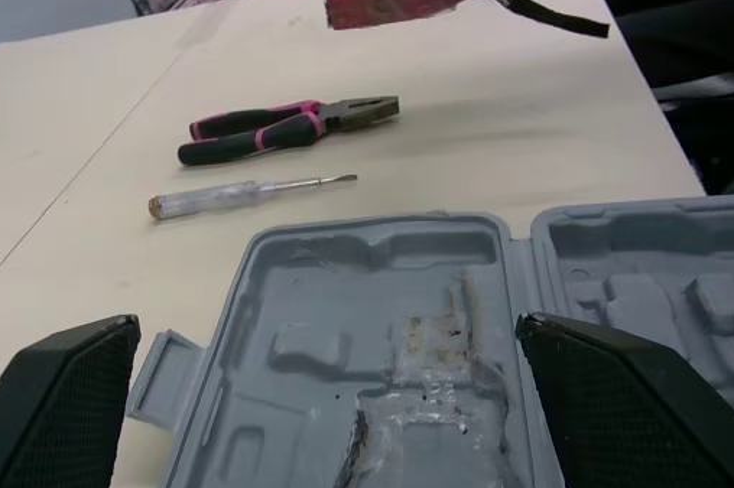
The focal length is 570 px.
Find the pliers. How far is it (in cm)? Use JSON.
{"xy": [231, 136], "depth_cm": 39.7}
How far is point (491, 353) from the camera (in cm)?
20.6
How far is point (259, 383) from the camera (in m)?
0.228
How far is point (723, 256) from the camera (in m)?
0.216
